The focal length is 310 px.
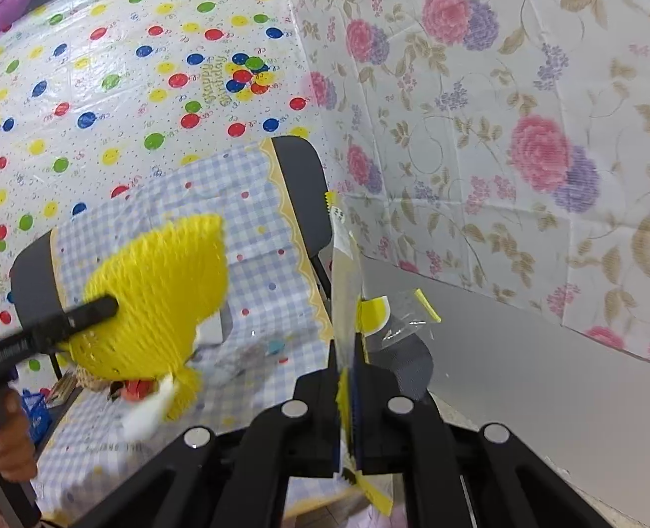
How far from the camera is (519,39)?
276mm

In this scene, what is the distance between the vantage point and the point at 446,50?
39.7 centimetres

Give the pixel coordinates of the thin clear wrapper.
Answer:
[346,286]

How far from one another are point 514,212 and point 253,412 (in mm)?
479

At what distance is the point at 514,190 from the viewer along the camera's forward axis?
0.40m

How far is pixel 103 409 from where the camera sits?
1.269 ft

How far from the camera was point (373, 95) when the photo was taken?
612mm

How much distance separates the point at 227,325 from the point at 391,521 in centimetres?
47.8

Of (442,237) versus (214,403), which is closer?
(214,403)

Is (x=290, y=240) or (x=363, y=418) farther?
(x=290, y=240)

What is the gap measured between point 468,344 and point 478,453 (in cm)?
65.3

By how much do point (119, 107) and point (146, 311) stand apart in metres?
0.71

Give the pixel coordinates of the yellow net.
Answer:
(156, 295)

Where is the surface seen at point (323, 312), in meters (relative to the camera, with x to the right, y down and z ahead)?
(-0.003, 0.087, 0.555)

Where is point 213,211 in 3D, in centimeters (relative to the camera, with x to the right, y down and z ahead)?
(-22.4, -10.5, 58.4)

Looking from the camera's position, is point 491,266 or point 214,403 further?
point 491,266

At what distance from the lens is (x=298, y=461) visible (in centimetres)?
6.5

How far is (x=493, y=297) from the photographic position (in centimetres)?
52.1

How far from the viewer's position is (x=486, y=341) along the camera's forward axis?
1.878ft
